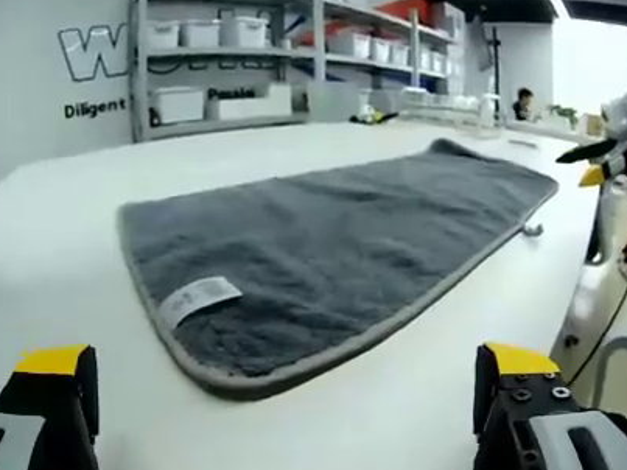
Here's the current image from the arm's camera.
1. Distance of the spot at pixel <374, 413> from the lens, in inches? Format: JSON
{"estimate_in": 5.5}
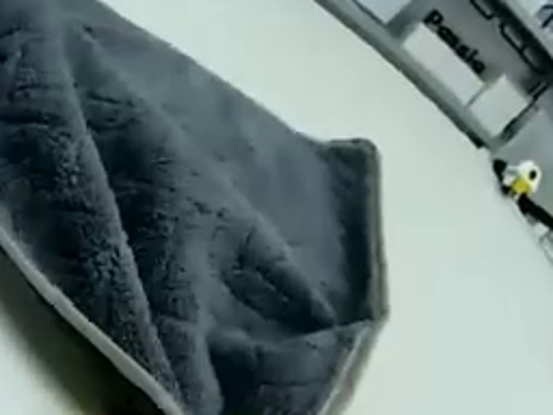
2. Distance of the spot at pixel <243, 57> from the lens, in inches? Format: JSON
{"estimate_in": 15.2}
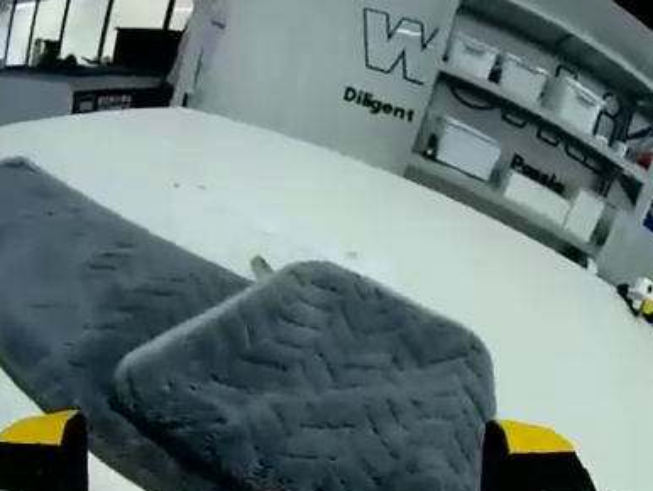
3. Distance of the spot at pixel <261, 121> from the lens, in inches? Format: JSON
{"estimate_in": 102.9}
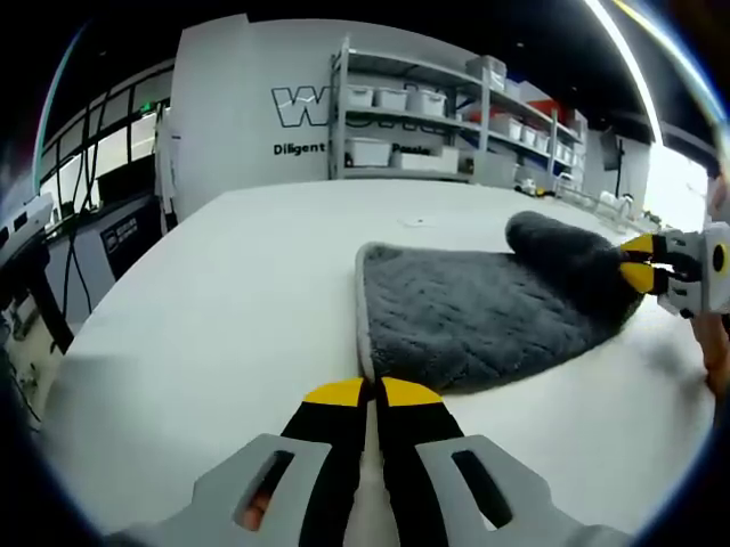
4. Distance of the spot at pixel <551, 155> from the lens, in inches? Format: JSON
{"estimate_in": 96.8}
